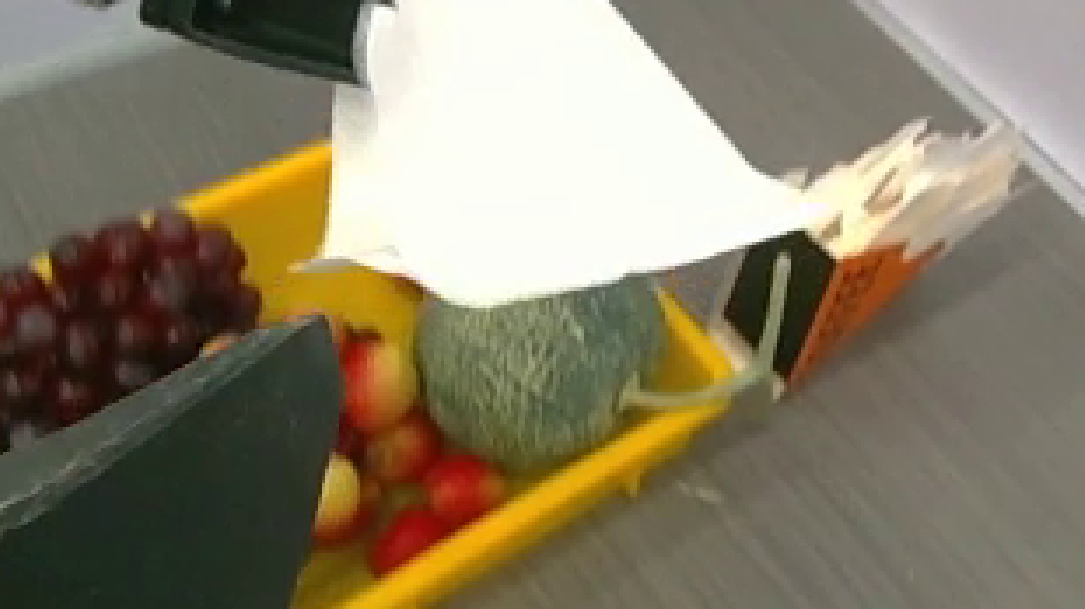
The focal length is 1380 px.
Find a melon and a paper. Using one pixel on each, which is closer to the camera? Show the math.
Melon: pixel (533, 379), depth ≈ 60.2 cm
Paper: pixel (526, 159), depth ≈ 27.6 cm
Depths: 27.6 < 60.2
Closer to the camera: paper
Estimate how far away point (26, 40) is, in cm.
85.4
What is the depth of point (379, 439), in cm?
63.2
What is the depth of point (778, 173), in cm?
85.4
